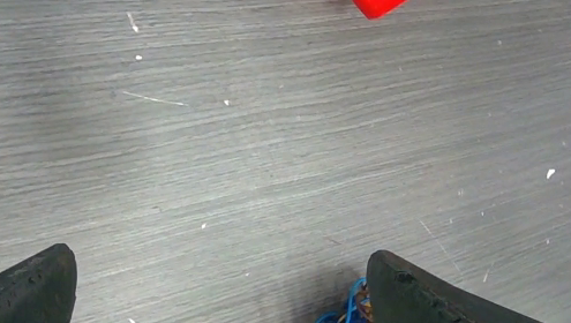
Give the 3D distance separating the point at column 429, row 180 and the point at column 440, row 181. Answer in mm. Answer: They're about 11 mm apart.
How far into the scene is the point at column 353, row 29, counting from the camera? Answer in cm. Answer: About 32.5 cm.
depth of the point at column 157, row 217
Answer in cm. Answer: Looks like 27.5 cm.
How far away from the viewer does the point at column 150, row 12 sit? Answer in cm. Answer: Around 25.8 cm.
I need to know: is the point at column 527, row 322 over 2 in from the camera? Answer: yes
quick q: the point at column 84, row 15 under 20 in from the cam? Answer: yes
